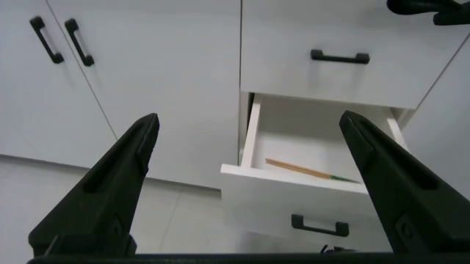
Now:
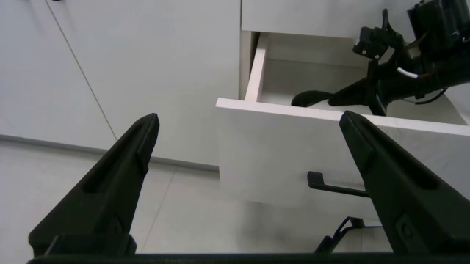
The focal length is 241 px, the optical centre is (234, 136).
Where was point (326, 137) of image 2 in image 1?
[304, 195]
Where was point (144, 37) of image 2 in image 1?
[159, 92]
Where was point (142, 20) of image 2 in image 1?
[157, 80]
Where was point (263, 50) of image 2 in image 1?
[258, 105]
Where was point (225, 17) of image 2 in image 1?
[226, 81]
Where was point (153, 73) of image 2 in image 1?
[165, 118]
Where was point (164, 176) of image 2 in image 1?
[171, 196]
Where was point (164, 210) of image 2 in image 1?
[172, 228]
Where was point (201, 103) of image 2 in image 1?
[206, 141]
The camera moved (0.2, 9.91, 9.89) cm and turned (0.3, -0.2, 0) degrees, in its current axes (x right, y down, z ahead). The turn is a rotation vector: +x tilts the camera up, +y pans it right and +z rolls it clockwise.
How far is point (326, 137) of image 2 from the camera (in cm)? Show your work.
Same point in image 1: (304, 195)
Lens distortion: small
With the camera's turn undone = (304, 195) rotated by (-0.3, 0.2, 0) degrees = (305, 196)
Parallax in y = 196 − 137 = 59 px
Pixels from centre = 196 − 136 = 60 px
Depth = (focal length × move down − pixels from centre × move ahead) ÷ parallax = (241 × 9.91 − 60 × 9.89) ÷ 59 = (2388.31 − 593.4) ÷ 59 = 1794.91 ÷ 59 = 30.4 cm
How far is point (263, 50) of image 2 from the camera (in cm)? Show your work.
Same point in image 1: (258, 105)
Lens distortion: small
With the camera's turn undone = (258, 105) rotated by (-0.3, 0.2, 0) degrees = (259, 106)
Parallax in y = 106 − 50 = 56 px
Pixels from centre = 106 − 136 = -30 px
Depth = (focal length × move down − pixels from centre × move ahead) ÷ parallax = (241 × 9.91 − (-30) × 9.89) ÷ 56 = (2388.31 − (-296.7)) ÷ 56 = 2685.01 ÷ 56 = 47.9 cm
